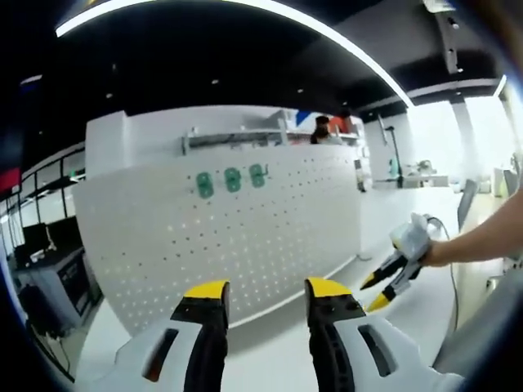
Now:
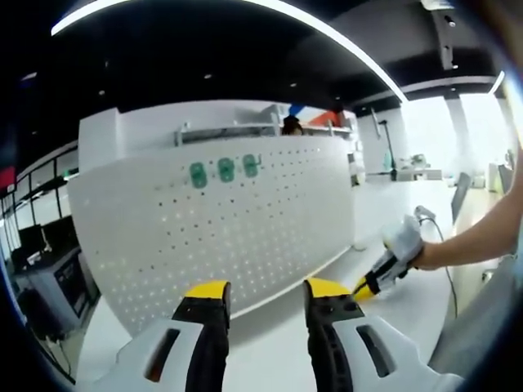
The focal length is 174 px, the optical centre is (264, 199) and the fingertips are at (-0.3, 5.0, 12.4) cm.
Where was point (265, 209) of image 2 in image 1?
[272, 219]
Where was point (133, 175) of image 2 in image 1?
[139, 183]
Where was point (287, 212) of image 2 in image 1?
[293, 222]
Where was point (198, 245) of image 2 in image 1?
[203, 254]
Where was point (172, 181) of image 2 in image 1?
[179, 190]
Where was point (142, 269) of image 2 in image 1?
[147, 275]
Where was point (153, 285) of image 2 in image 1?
[157, 292]
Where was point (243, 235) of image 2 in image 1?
[248, 245]
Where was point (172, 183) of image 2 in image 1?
[179, 192]
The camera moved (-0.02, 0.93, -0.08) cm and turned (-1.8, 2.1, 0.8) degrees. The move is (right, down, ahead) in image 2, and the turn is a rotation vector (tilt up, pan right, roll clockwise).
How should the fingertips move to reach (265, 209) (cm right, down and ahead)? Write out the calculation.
Same point in image 1: (272, 219)
Lens distortion: small
Corrected for the turn = (272, 219) rotated by (1.8, -2.1, -0.8) degrees = (266, 213)
Disparity in y = 213 − 209 = 4 px, too small to triangulate
Depth ≈ 35.8 cm
Right of the camera ≈ 0.4 cm
Down from the camera ≈ 2.0 cm
Offset = (right, down, depth) − fingertips = (0.4, 2.0, 35.8) − (-0.3, 5.0, 12.4) = (0.7, -3.0, 23.4) cm
Would closing now pinch that exact spot? no
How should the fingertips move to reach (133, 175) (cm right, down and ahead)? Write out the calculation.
Same point in image 1: (139, 183)
Lens distortion: too large to triangulate
Depth ≈ 22.7 cm
Right of the camera ≈ -21.7 cm
Down from the camera ≈ -4.0 cm
Offset = (right, down, depth) − fingertips = (-21.7, -4.0, 22.7) − (-0.3, 5.0, 12.4) = (-21.4, -9.0, 10.3) cm
Would closing now pinch that exact spot? no
